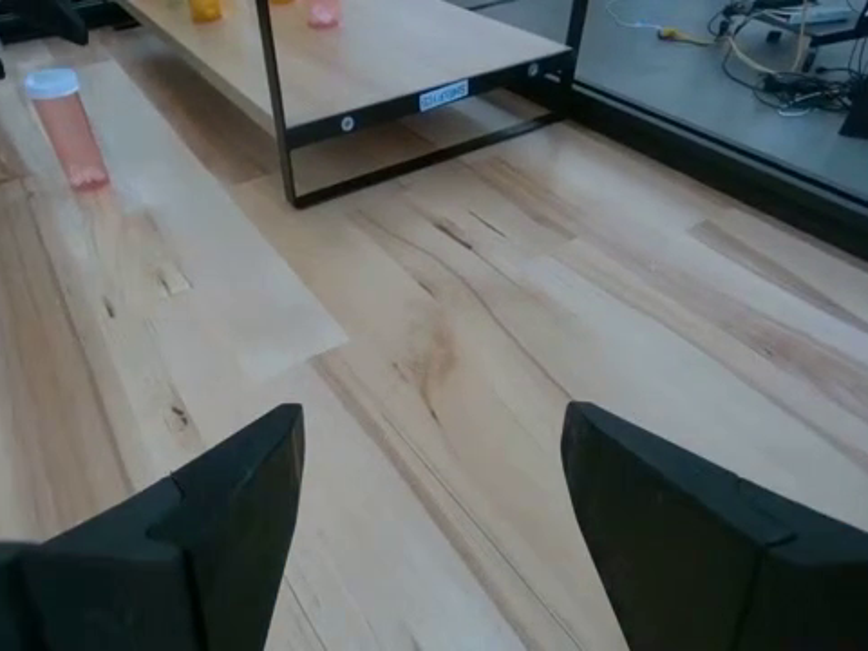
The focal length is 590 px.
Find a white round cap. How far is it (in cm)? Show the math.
Position in the image: (51, 84)
Edge pixels: (26, 84), (78, 84)
Span in pixels = 78 − 26 = 52 px
True span ≈ 2.7 cm
Distance = focal length × true span / span in pixels = 590 × 2.7 / 52 = 30.6 cm
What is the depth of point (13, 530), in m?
0.186
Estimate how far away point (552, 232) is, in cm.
29.8
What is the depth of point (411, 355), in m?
0.238
